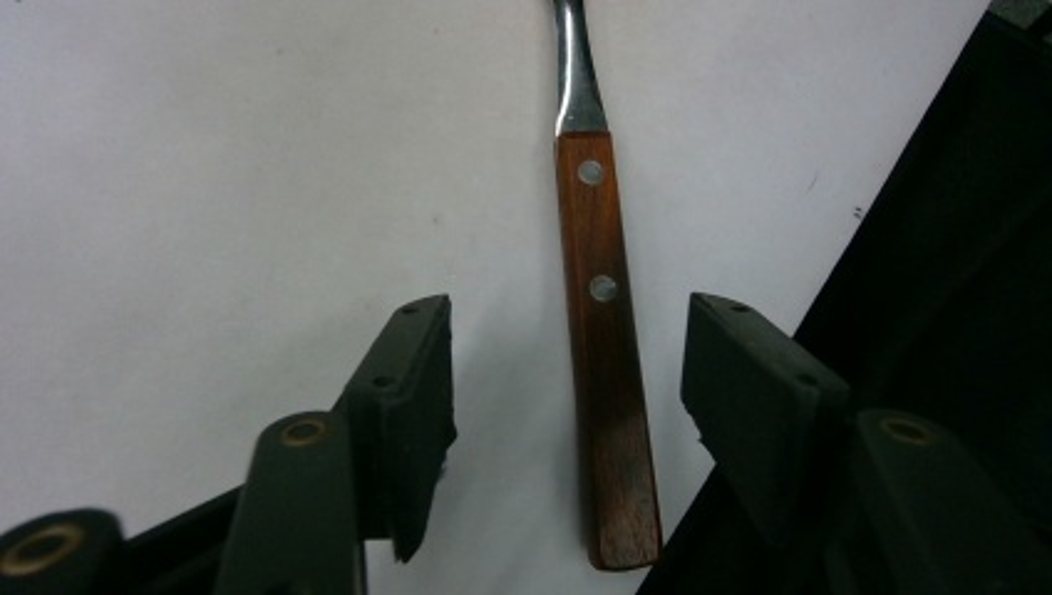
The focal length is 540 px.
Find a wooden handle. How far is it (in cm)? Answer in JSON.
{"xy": [601, 360], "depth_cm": 11.9}
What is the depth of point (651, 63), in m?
0.138
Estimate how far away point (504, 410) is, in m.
0.127
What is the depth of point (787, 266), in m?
0.135
